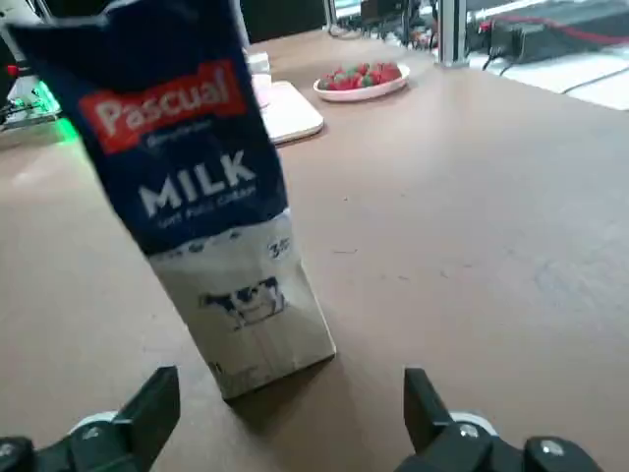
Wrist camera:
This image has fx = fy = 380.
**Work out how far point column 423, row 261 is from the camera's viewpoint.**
29.0 cm

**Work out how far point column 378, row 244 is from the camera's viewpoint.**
31.7 cm

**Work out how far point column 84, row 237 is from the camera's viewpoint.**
42.6 cm

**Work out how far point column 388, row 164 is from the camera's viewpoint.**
43.8 cm

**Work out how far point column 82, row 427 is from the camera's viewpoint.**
9.6 cm

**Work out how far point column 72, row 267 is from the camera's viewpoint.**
37.6 cm

